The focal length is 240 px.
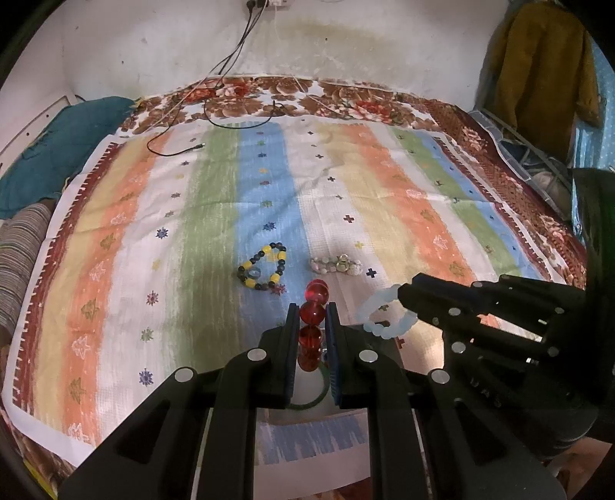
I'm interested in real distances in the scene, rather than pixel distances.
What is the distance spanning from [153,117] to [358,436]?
3.305 feet

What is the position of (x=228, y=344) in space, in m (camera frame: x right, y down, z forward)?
(-0.102, 0.111, 0.261)

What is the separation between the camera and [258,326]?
285 millimetres

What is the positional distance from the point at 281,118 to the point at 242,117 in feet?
0.423

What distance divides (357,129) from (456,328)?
0.744 meters

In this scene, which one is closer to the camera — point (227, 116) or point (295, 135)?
point (295, 135)

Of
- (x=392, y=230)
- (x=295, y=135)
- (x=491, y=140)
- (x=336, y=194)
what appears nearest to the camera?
(x=392, y=230)

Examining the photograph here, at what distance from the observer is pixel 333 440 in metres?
0.199

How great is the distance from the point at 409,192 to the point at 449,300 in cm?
44.6

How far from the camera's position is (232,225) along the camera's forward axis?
37.8 cm

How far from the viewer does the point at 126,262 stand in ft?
0.980

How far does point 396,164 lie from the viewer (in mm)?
585

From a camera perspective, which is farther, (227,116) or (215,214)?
(227,116)

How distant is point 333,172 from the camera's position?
0.503 m

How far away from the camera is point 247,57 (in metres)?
0.678

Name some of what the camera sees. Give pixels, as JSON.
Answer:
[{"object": "box", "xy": [384, 346]}]

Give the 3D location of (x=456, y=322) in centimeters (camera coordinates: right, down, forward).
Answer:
(7.3, 3.5, 10.0)

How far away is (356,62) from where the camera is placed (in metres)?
0.760
